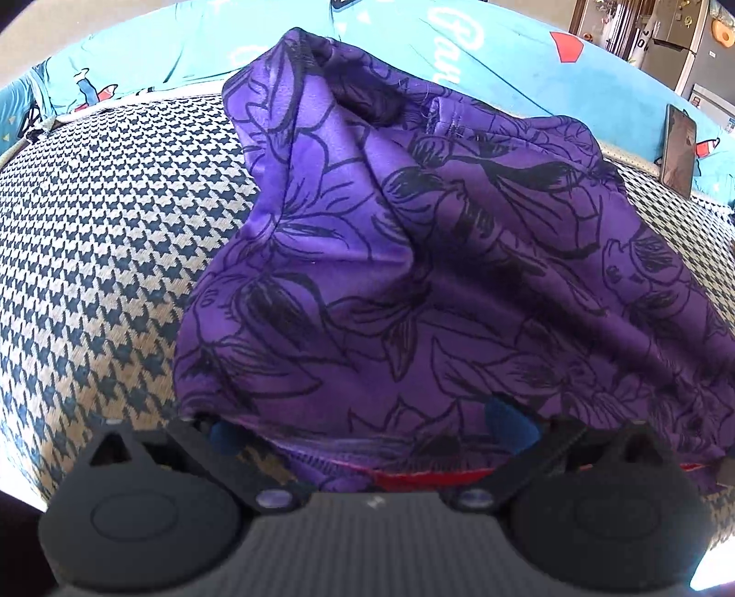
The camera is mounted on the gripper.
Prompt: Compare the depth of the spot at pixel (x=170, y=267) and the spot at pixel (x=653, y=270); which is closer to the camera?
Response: spot at pixel (x=653, y=270)

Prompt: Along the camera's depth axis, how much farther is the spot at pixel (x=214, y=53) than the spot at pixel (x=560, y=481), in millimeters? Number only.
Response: 308

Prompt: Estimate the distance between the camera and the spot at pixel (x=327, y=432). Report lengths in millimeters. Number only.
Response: 131

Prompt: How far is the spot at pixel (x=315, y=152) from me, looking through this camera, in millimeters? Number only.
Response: 144

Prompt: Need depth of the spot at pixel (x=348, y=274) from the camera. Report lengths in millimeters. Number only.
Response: 171

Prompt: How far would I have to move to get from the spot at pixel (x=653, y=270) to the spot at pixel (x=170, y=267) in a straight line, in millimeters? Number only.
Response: 318

